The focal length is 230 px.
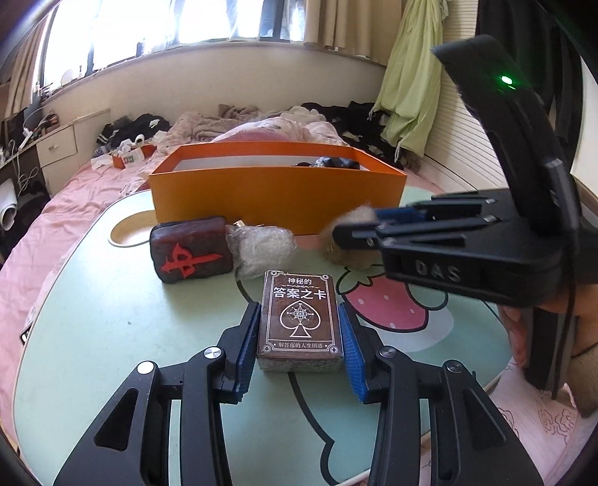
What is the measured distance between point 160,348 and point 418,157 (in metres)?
1.269

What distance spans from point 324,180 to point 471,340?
6.87 inches

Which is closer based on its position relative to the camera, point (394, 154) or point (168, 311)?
point (168, 311)

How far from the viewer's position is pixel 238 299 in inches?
5.79

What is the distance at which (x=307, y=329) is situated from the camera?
109 millimetres

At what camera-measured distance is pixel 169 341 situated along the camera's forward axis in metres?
0.113

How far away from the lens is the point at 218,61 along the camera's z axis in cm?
91.3

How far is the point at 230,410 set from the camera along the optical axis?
0.089 m

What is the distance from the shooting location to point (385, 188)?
0.194 m

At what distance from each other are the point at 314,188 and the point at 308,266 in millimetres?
64

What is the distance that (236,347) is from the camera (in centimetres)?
8.2

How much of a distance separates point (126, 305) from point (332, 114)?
4.680ft

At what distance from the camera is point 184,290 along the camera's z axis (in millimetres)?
146

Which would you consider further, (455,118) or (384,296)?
(455,118)

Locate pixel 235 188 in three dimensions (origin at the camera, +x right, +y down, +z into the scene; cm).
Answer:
(-4.6, -4.7, 16.5)

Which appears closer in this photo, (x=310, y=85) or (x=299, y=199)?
(x=299, y=199)

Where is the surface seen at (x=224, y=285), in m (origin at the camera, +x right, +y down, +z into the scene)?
(-0.050, 0.024, 0.155)
